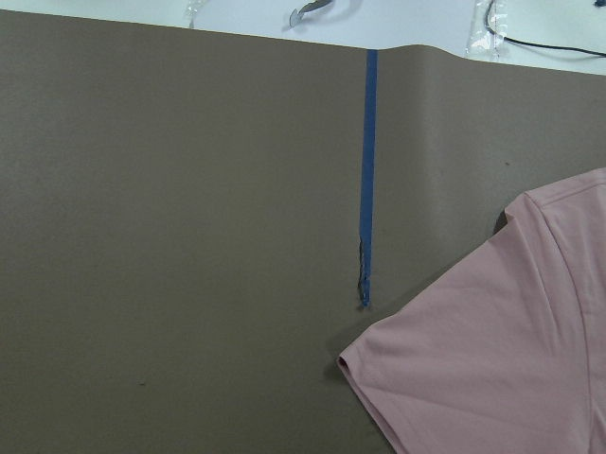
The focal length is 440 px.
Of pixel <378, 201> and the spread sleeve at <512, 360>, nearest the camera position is the spread sleeve at <512, 360>.
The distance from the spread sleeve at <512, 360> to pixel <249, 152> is 25.7 cm.
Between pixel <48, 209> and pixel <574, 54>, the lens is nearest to pixel <48, 209>.
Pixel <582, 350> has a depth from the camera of 31.8 cm.
